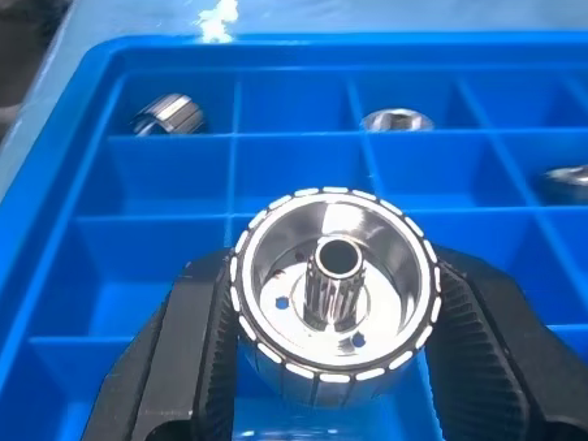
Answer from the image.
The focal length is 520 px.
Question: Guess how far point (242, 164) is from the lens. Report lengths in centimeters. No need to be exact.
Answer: 21

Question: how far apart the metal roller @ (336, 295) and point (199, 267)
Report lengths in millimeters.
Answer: 23

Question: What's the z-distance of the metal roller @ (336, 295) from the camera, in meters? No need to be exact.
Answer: 0.08

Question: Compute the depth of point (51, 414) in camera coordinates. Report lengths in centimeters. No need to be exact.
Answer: 13

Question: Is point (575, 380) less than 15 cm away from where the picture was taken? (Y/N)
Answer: Y

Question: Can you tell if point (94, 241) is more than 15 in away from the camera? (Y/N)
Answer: N

